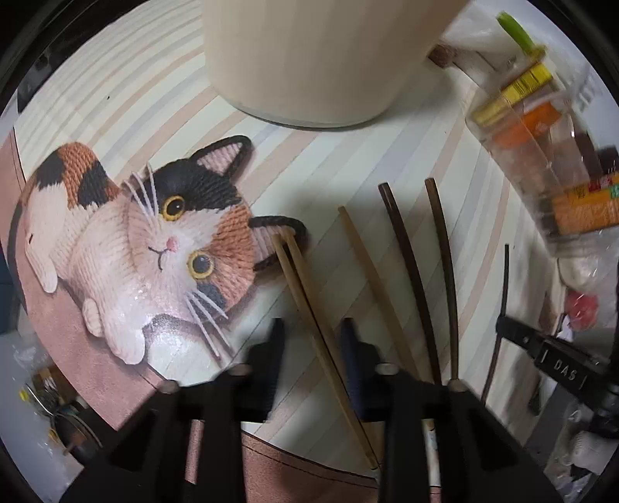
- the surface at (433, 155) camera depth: 16.5 cm
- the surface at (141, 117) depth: 11.9 cm
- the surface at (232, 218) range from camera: 12.9 cm
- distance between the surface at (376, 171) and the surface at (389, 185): 1.3 cm
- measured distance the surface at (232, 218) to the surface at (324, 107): 8.6 cm
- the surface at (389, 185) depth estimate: 15.2 cm
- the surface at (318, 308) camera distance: 13.2 cm
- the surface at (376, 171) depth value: 15.1 cm
